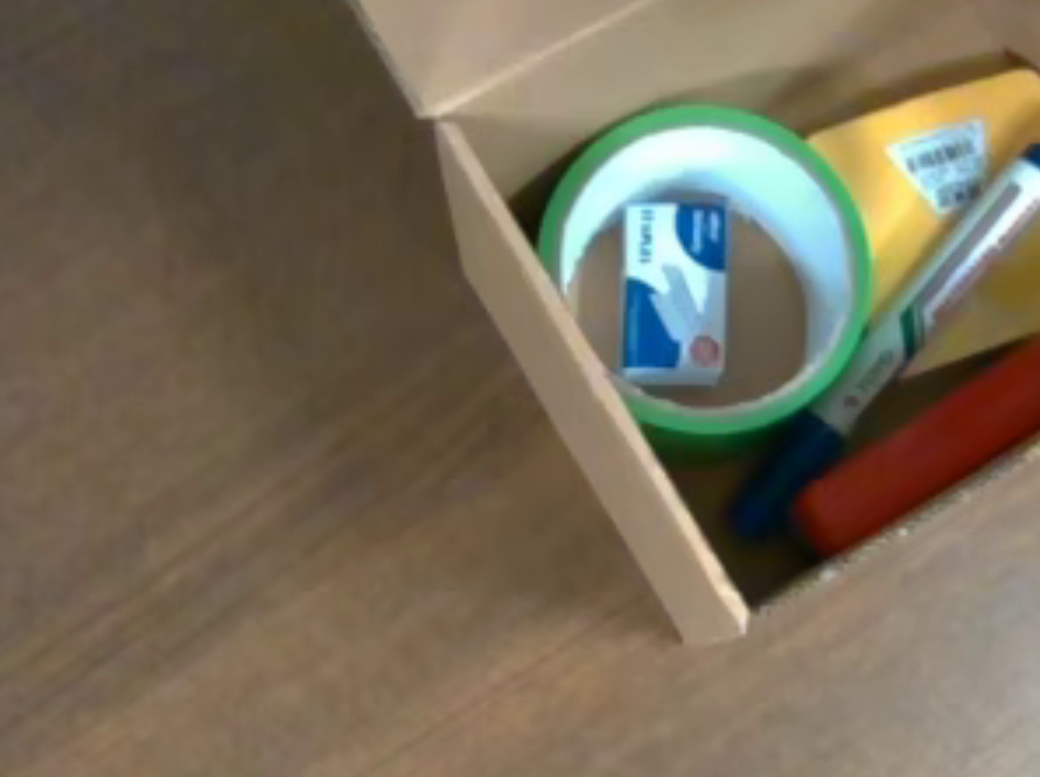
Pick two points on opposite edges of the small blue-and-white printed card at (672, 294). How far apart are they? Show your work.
Actual size ≈ 3.1 cm
Edge pixels: (621, 294), (726, 294)
Size in pixels = 726 - 621 = 105 px
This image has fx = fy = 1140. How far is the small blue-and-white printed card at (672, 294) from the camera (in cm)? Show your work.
Distance = focal length * actual size / size in pixels = 1140 * 3.1 / 105 = 33.7 cm
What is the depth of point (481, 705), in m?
0.338
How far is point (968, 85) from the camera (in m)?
0.343
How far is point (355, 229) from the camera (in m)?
0.351
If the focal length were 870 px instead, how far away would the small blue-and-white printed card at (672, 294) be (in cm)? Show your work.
Distance = focal length * actual size / size in pixels = 870 * 3.1 / 105 = 25.7 cm
